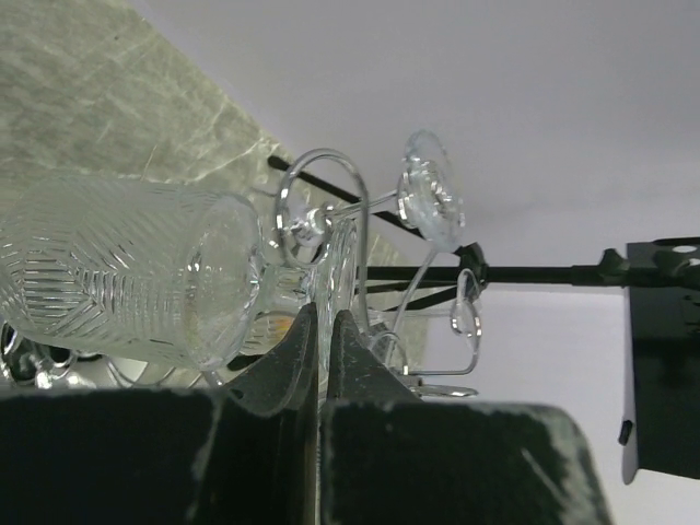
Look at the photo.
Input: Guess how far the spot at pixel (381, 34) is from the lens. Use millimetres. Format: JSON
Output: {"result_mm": 439}
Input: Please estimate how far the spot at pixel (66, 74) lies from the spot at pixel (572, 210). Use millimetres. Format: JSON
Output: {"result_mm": 694}
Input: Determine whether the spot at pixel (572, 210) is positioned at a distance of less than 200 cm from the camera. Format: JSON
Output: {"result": true}
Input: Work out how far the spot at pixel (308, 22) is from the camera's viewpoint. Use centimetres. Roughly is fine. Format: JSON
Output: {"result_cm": 44}
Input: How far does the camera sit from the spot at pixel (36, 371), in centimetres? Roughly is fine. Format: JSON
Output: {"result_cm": 36}
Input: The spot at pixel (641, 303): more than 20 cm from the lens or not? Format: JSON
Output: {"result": true}
